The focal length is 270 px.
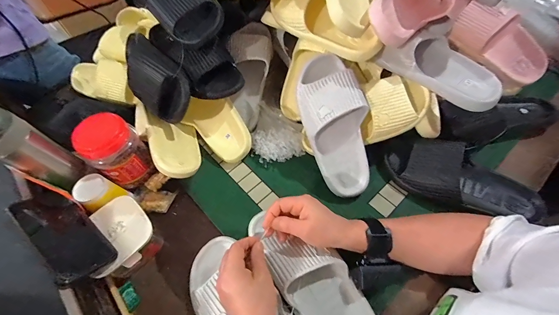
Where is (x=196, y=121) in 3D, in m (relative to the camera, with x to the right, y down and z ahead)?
(-0.177, -0.076, 0.575)

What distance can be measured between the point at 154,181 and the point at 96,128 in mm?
134

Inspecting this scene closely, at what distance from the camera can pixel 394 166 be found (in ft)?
1.708

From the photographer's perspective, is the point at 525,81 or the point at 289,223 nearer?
the point at 289,223

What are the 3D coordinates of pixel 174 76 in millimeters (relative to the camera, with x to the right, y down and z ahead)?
(-184, -142, 471)

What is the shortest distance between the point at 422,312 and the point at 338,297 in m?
0.125

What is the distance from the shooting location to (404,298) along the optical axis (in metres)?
0.414

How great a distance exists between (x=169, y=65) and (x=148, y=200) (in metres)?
0.254

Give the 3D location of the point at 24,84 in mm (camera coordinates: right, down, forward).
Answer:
(-619, -178, 655)

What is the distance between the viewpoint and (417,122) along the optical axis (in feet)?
1.613

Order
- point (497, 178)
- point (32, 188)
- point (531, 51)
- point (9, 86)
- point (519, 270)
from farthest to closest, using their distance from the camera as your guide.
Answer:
point (9, 86) → point (531, 51) → point (497, 178) → point (32, 188) → point (519, 270)

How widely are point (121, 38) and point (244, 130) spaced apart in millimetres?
382

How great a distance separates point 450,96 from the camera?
468mm

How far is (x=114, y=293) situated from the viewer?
439 millimetres

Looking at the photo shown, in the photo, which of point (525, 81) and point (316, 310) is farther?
point (525, 81)

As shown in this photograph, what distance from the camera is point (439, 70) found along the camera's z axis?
19.02 inches

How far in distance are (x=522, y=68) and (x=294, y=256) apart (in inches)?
24.18

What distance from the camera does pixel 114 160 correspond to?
1.561ft

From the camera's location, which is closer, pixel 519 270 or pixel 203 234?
pixel 519 270

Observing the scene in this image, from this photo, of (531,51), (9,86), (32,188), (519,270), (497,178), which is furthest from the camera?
(9,86)

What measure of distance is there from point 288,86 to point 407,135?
0.866ft

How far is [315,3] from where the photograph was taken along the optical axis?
1.528ft

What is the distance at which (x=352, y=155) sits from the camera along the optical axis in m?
0.492
